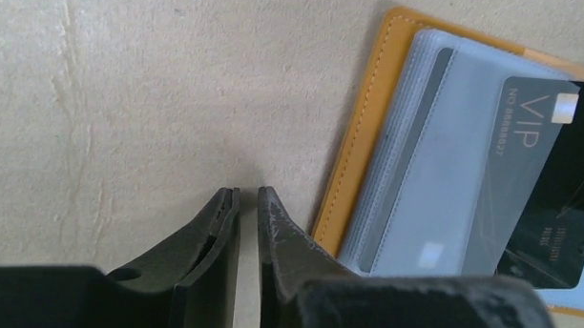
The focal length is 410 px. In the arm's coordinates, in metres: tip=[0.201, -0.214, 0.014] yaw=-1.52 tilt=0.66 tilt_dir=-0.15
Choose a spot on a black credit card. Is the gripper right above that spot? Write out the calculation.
Black credit card: pixel (568, 119)
Going straight down, the gripper lands at: (246, 192)
Error right in the image ≈ 0.117 m
Error up in the image ≈ 0.027 m
Image right, in the arm's axes = (cos(yaw), sin(yaw)) = (cos(-1.52), sin(-1.52)) = (0.051, -0.999)
Image up, in the arm's axes = (-sin(yaw), cos(yaw)) = (0.999, 0.051)
Move = error right * image right + error up * image up = 0.117 * (0.051, -0.999) + 0.027 * (0.999, 0.051) = (0.033, -0.116) m
Goal = tip + move = (0.201, -0.214) + (0.033, -0.116) = (0.234, -0.330) m
Distance to move = sqrt(0.033^2 + (-0.116)^2) = 0.121 m
Lined up (within 0.02 m)? 0.121 >= 0.02, so no
